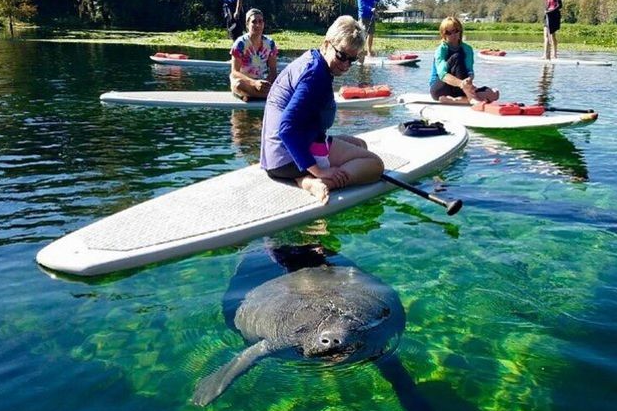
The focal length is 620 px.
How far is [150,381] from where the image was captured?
136 inches

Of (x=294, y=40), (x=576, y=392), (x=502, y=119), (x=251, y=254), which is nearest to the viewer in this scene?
(x=576, y=392)

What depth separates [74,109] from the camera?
12.0 metres

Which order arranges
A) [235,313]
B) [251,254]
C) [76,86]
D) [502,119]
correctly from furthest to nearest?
[76,86], [502,119], [251,254], [235,313]

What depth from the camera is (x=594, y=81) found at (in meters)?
16.4

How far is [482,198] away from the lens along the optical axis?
6.61 meters

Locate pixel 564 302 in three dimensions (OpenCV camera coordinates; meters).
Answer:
(1.77, 0.67, 4.28)

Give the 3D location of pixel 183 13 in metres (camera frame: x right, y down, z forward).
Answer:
(-9.38, -14.42, 47.10)

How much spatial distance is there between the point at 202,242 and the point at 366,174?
1.89 metres

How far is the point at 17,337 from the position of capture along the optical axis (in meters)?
3.87

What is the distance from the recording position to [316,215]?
18.4 ft

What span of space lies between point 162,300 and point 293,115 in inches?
72.6

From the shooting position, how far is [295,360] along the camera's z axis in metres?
3.51

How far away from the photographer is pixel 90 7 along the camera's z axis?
46.6 m

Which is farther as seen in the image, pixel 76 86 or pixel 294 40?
pixel 294 40

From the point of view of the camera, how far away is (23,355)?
3677 millimetres

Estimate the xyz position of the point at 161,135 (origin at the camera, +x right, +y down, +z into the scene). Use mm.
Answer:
(-2298, -1095, 9819)

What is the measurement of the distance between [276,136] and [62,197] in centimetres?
251

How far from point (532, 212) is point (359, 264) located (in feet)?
7.29

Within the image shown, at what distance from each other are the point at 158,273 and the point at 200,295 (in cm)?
49

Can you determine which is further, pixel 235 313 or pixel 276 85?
pixel 276 85

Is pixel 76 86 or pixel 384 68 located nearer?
pixel 76 86

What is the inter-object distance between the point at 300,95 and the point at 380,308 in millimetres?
2044
